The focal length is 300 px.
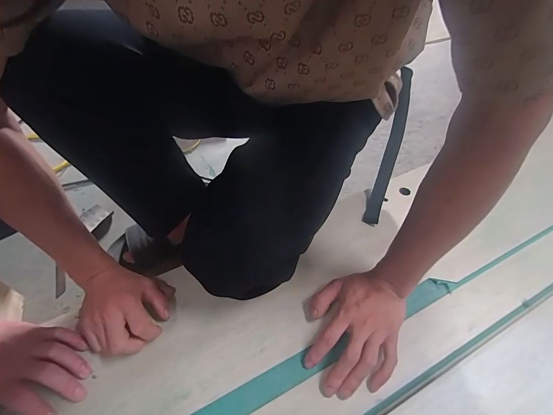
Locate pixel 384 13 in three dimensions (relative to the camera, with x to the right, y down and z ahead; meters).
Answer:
(0.079, -0.142, 0.219)

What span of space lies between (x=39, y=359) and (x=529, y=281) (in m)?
0.665

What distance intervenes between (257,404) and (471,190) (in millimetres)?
328

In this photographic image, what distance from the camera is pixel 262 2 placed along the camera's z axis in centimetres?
19.8

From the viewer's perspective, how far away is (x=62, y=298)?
0.594 metres

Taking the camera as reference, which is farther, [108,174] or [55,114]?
[108,174]

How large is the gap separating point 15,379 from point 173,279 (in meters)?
0.195

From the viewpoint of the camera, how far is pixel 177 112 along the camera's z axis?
0.486m

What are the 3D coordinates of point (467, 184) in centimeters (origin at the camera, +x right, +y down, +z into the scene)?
(18.2, -2.2, 28.4)

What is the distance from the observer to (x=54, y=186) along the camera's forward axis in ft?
1.219

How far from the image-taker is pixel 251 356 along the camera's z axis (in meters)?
0.379

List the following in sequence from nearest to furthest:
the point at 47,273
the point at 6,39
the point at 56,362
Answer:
the point at 6,39 < the point at 56,362 < the point at 47,273

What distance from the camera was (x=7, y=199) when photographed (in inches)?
12.99

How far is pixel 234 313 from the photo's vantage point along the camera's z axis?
0.414m

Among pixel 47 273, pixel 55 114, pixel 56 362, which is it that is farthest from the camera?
pixel 47 273

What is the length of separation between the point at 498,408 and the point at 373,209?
309 mm

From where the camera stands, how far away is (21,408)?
315mm

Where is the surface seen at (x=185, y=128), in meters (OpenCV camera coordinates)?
(-0.151, -0.131, 0.494)

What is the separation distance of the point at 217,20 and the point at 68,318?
1.394ft

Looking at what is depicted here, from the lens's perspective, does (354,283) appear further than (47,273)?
No

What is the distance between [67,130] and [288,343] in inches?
15.86

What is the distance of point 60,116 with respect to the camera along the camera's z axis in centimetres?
38.4

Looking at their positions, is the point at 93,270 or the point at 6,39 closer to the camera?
the point at 6,39
